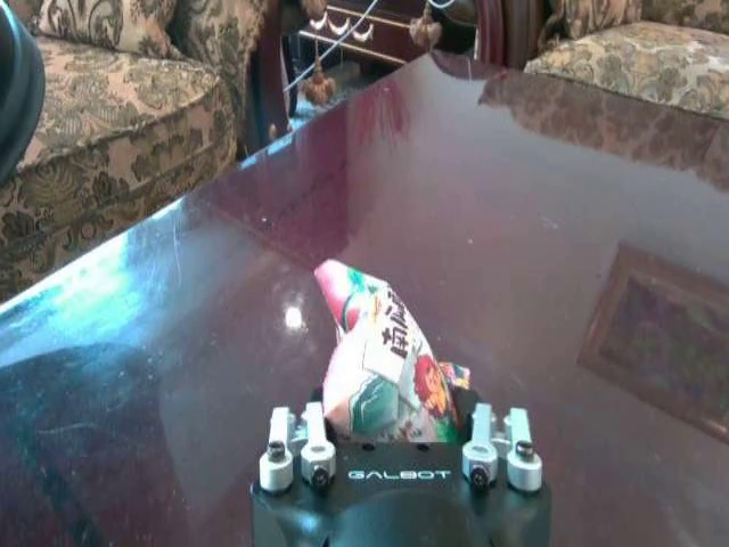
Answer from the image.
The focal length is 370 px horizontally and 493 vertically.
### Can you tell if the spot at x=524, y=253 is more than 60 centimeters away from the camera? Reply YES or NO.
NO

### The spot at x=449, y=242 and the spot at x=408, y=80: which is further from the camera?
The spot at x=408, y=80 is further away.

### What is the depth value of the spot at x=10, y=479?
Close to 19.2 centimeters.

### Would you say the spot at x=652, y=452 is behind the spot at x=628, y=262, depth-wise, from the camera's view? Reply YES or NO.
NO

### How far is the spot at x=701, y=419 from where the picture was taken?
22.3 centimeters.

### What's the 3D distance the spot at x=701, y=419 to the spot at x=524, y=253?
Just about 14.2 centimeters.

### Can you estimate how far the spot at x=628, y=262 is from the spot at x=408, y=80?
38.7 centimeters or so.

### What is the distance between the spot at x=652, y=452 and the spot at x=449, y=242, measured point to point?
Looks like 17.8 centimeters.

